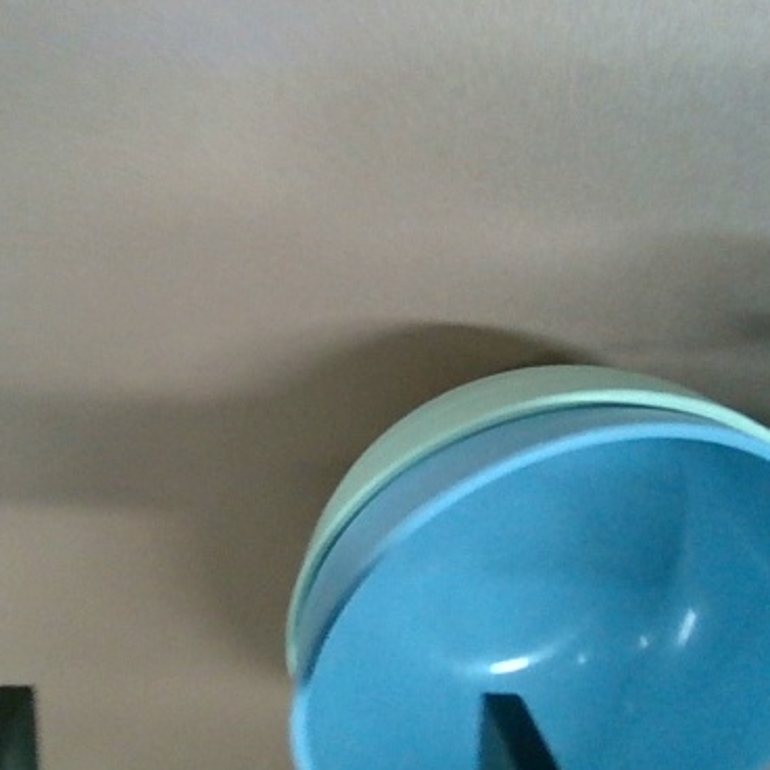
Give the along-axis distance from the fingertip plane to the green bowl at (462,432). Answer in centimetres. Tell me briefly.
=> 1.7 centimetres from the fingertips.
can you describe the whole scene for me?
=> a shiny blue bowl sits nested inside a pale green one at the lower right, with the right side cut off by the frame. they're on a plain greyish-brown surface with soft shadows spreading to the left. two dark gripper tips poke in along the bottom edge, one of them in front of the blue bowl.
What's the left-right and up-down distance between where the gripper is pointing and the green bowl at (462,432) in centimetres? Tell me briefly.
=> 4.3 centimetres right and 6.1 centimetres up.
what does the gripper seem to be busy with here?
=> stacking or unstacking bowls
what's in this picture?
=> a blue bowl nested in a light green bowl on a plain greyish-brown surface, with dark gripper tips showing at the bottom.
